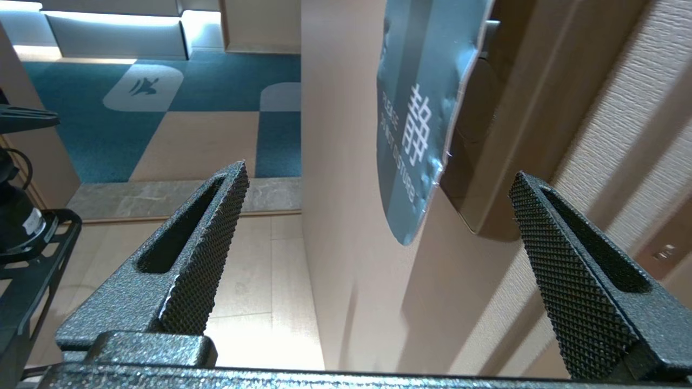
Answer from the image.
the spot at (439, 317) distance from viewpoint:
249 mm.
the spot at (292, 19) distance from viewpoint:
2851 mm.
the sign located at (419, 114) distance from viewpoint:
126 mm.
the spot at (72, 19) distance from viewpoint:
2418 mm.
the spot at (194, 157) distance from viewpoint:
1687 mm.
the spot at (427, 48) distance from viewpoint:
116 mm.
